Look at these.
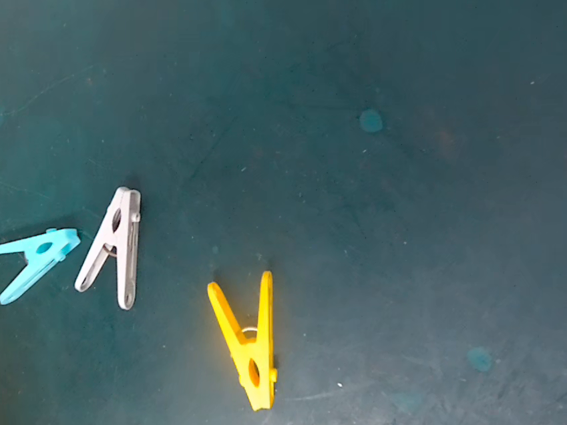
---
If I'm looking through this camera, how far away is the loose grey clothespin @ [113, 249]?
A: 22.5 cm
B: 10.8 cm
A

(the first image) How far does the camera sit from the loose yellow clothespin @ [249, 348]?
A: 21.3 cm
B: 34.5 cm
A

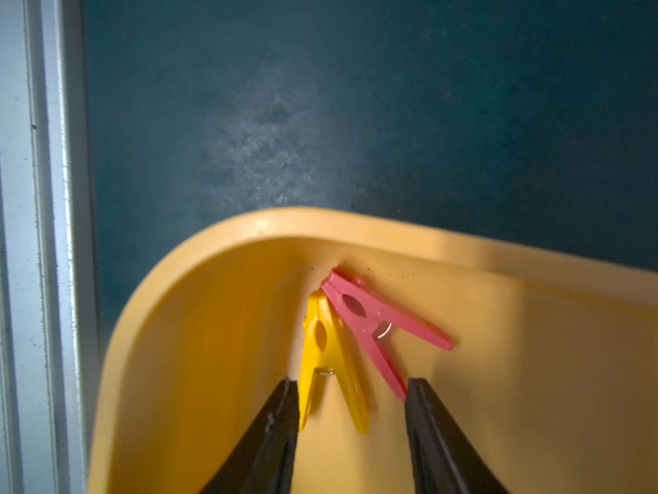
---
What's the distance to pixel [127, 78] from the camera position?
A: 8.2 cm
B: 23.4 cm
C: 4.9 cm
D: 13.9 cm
D

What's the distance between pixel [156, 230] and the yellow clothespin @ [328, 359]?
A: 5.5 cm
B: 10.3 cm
B

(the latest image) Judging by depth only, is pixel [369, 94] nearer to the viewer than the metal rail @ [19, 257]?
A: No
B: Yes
B

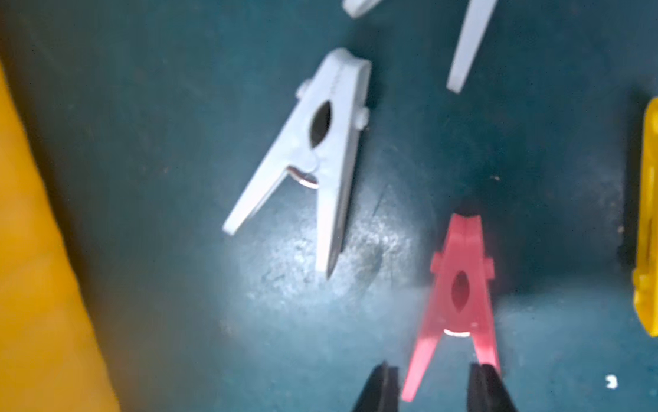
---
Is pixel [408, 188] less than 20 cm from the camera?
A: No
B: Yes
B

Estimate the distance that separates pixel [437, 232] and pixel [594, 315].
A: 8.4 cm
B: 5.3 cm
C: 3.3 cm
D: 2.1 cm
B

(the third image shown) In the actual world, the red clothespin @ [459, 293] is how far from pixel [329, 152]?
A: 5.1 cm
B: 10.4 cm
A

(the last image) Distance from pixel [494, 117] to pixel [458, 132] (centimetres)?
1.0 cm.

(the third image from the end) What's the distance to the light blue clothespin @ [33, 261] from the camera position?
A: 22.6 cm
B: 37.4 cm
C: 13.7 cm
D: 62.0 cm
A

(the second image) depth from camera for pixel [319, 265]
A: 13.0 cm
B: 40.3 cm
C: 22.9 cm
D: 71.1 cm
A

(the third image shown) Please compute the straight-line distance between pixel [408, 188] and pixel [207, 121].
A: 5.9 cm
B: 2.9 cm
A

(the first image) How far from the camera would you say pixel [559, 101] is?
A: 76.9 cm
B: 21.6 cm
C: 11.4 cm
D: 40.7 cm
B

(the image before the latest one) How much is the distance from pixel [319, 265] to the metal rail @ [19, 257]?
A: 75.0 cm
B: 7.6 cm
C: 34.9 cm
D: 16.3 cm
D

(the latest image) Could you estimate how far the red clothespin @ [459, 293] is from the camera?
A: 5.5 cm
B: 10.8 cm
B

